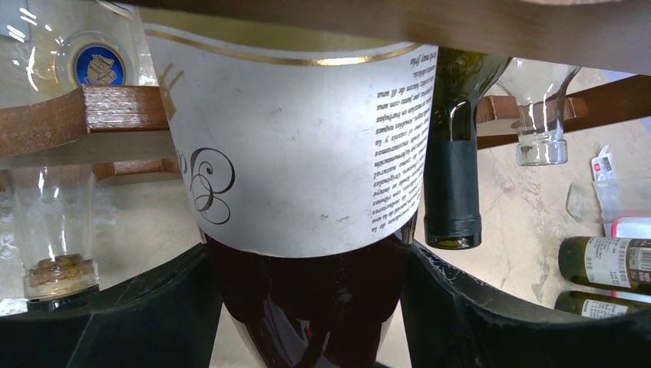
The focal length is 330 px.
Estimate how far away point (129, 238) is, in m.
0.222
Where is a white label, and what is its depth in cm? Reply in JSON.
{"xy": [299, 136], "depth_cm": 7.0}
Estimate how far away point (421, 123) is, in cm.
8.6
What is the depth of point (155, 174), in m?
0.217
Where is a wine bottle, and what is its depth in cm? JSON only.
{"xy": [602, 262], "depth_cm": 44.0}
